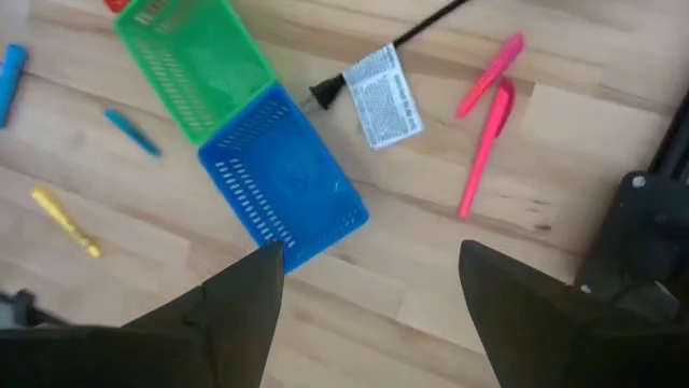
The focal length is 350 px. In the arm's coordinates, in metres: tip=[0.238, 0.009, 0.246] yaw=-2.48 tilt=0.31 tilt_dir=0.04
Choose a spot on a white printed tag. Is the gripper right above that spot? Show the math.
White printed tag: at (377, 81)
Going straight down, the gripper lands at: (416, 170)
Offset right in the picture ~ -0.042 m
Offset up in the picture ~ 0.088 m
Picture right, in the arm's axes = (cos(yaw), sin(yaw)) = (cos(-2.48), sin(-2.48)) = (-0.789, -0.614)
Picture up, in the arm's axes = (-sin(yaw), cos(yaw)) = (0.614, -0.789)
Move = offset right * picture right + offset up * picture up = -0.042 * (-0.789, -0.614) + 0.088 * (0.614, -0.789) = (0.087, -0.044) m
Goal = tip + move = (0.238, 0.009) + (0.087, -0.044) = (0.325, -0.035) m
Length of the move = sqrt(0.087**2 + (-0.044)**2) = 0.097 m
Lined up (within 0.02 m)? 0.097 >= 0.02, so no
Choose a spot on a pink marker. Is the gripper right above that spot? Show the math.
Pink marker: at (512, 46)
Going straight down, the gripper lands at: (416, 170)
Offset right in the picture ~ 0.083 m
Offset up in the picture ~ 0.117 m
Picture right, in the arm's axes = (cos(yaw), sin(yaw)) = (cos(-2.48), sin(-2.48)) = (-0.789, -0.614)
Picture up, in the arm's axes = (-sin(yaw), cos(yaw)) = (0.614, -0.789)
Move = offset right * picture right + offset up * picture up = 0.083 * (-0.789, -0.614) + 0.117 * (0.614, -0.789) = (0.006, -0.143) m
Goal = tip + move = (0.238, 0.009) + (0.006, -0.143) = (0.244, -0.134) m
Length of the move = sqrt(0.006**2 + (-0.143)**2) = 0.143 m
Lined up (within 0.02 m)? 0.143 >= 0.02, so no
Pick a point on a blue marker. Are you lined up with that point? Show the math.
Blue marker: at (118, 119)
Going straight down, the gripper lands at: (416, 170)
Offset right in the picture ~ -0.360 m
Offset up in the picture ~ 0.055 m
Picture right, in the arm's axes = (cos(yaw), sin(yaw)) = (cos(-2.48), sin(-2.48)) = (-0.789, -0.614)
Picture up, in the arm's axes = (-sin(yaw), cos(yaw)) = (0.614, -0.789)
Move = offset right * picture right + offset up * picture up = -0.360 * (-0.789, -0.614) + 0.055 * (0.614, -0.789) = (0.318, 0.178) m
Goal = tip + move = (0.238, 0.009) + (0.318, 0.178) = (0.556, 0.187) m
Length of the move = sqrt(0.318**2 + 0.178**2) = 0.364 m
Lined up (within 0.02 m)? 0.364 >= 0.02, so no
